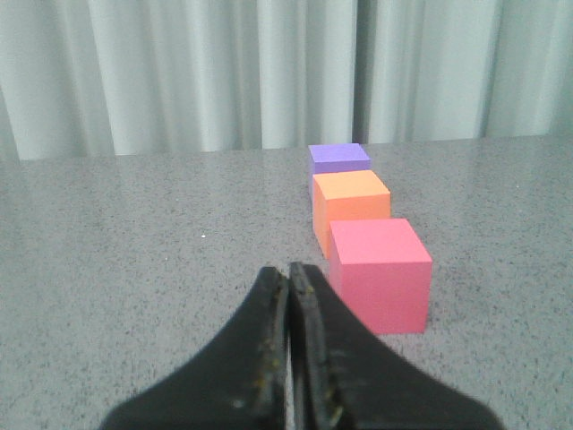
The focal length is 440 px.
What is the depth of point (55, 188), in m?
0.576
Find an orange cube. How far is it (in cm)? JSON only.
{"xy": [356, 194], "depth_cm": 38.4}
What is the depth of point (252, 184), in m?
0.571
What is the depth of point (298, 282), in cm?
10.8
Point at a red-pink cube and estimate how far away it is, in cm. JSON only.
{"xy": [380, 262], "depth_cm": 28.7}
